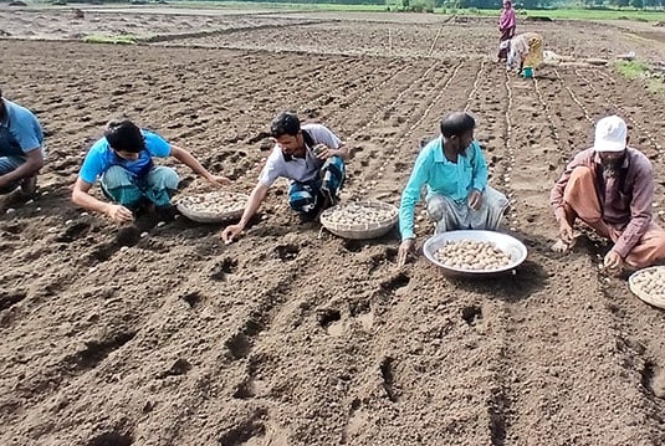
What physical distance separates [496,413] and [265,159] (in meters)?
4.52

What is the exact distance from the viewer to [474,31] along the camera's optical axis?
97.6ft

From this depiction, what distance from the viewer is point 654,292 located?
369 cm

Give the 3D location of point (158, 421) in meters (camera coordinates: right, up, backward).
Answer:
(-0.75, -0.87, -3.05)

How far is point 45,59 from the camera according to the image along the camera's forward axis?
15.2m

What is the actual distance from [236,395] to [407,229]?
1.58m

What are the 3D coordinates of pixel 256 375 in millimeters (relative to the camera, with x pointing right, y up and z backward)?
(-362, -761, -3358)

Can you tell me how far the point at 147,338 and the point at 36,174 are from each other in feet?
9.08

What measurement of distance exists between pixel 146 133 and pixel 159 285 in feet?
4.73

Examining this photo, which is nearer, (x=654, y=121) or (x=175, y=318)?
(x=175, y=318)

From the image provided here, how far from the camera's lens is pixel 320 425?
2.96 meters

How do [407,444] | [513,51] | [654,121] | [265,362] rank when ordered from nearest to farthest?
[407,444] < [265,362] < [654,121] < [513,51]

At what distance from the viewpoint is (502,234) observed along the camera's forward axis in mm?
4325

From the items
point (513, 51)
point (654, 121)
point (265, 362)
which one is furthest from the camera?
point (513, 51)

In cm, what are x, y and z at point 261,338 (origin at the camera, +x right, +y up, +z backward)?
(-37, -63, -366)

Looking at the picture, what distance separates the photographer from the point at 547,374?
3.19 m

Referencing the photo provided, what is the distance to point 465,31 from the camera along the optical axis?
29.6m

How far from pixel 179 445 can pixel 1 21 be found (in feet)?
99.1

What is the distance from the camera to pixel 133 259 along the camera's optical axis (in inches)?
181

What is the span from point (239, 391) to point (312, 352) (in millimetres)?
439

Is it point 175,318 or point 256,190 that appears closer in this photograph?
point 175,318

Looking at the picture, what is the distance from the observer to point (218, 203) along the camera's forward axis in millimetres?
5202

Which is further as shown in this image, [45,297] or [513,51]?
[513,51]
